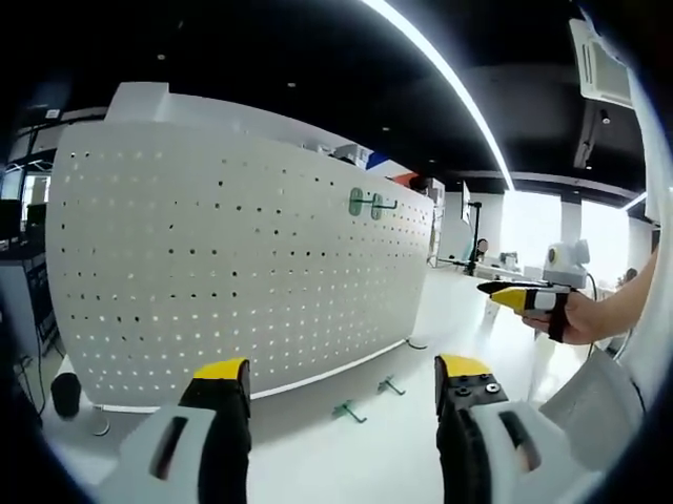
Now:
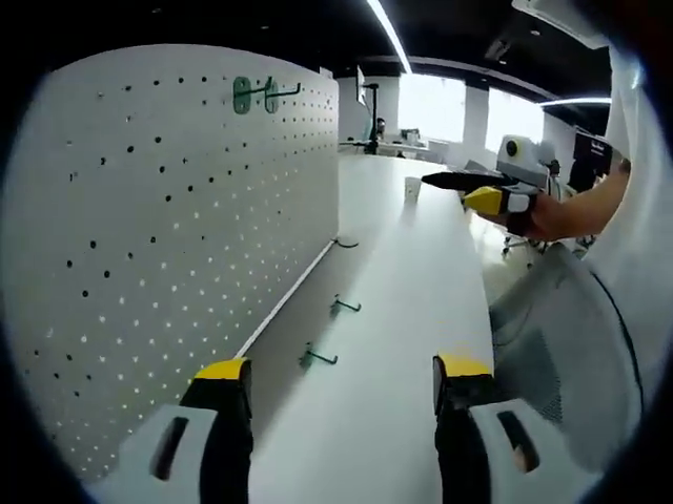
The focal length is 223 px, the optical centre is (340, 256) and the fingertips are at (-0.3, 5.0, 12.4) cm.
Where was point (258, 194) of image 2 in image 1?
[349, 277]
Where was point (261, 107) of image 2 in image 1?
[368, 214]
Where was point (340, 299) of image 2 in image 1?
[390, 381]
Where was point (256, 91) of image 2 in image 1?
[365, 202]
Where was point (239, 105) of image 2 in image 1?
[353, 208]
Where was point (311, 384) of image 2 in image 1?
[335, 430]
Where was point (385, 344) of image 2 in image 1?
[411, 425]
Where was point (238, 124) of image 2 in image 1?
[349, 221]
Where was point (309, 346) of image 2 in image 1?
[347, 402]
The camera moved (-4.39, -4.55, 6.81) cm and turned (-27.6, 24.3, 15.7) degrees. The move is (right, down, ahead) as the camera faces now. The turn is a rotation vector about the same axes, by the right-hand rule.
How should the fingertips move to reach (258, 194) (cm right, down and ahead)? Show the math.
Match in image 1: (349, 277)
Lens distortion: too large to triangulate
Depth ≈ 25.1 cm
Right of the camera ≈ -10.0 cm
Down from the camera ≈ -7.5 cm
From the fingertips = (right, down, depth) - fingertips = (-10.0, -7.5, 25.1) - (-0.3, 5.0, 12.4) = (-9.7, -12.5, 12.7) cm
Between the fingers? no
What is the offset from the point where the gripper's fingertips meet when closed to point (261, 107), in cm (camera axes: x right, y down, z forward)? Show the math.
Match in image 1: (368, 214)
Lens distortion: too large to triangulate
Depth ≈ 20.6 cm
Right of the camera ≈ -9.2 cm
Down from the camera ≈ -17.4 cm
From the fingertips = (right, down, depth) - fingertips = (-9.2, -17.4, 20.6) - (-0.3, 5.0, 12.4) = (-8.9, -22.4, 8.2) cm
Between the fingers? no
